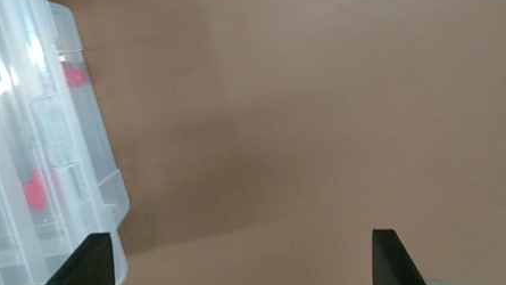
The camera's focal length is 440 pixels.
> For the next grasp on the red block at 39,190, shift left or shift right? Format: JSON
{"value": "left"}
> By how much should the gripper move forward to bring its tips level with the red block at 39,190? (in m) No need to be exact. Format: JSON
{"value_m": 0.33}
